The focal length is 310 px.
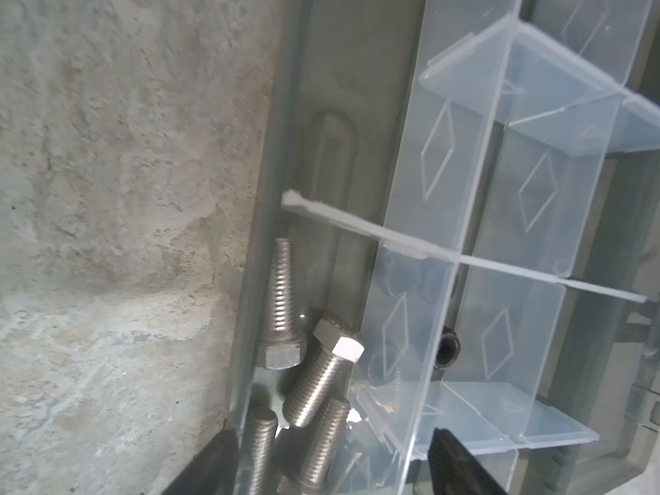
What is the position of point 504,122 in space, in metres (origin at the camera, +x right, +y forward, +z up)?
(0.094, 0.166, 0.062)

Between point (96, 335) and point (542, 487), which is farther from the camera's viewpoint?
point (542, 487)

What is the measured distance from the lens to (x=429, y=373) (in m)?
0.11

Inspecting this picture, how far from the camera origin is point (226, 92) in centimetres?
12.8

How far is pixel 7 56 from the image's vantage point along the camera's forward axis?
0.10 metres

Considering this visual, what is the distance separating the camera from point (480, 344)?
19.2 centimetres

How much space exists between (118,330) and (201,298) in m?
0.03

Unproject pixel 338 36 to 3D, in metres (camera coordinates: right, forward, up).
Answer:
(0.004, 0.139, 0.085)

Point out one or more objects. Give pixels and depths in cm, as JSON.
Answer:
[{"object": "silver bolts", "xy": [319, 376], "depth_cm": 14.0}]

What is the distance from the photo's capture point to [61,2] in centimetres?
10.8

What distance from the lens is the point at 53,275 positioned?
11.6 centimetres

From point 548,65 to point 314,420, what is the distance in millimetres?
175

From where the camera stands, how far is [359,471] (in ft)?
0.45

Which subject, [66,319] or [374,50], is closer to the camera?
[66,319]

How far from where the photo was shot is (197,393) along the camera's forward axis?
13.9 cm

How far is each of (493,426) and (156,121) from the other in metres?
0.20

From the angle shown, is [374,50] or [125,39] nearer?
[125,39]

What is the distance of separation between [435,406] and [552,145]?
15.2 centimetres
